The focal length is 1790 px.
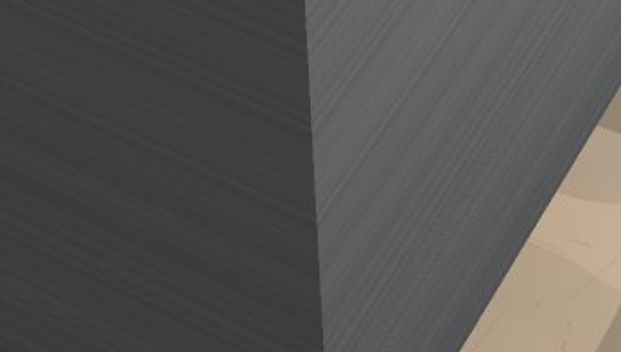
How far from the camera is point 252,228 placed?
0.355 m

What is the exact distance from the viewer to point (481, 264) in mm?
477

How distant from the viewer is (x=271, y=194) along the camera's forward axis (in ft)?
1.118

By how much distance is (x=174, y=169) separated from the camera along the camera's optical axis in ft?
1.159

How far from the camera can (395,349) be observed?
43.1cm

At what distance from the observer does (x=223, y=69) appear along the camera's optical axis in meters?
0.317

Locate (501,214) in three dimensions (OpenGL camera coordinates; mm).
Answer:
(51, -10, -475)

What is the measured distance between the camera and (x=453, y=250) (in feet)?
1.453

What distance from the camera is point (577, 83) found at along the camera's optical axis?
1.618 feet

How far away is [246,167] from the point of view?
0.338 metres
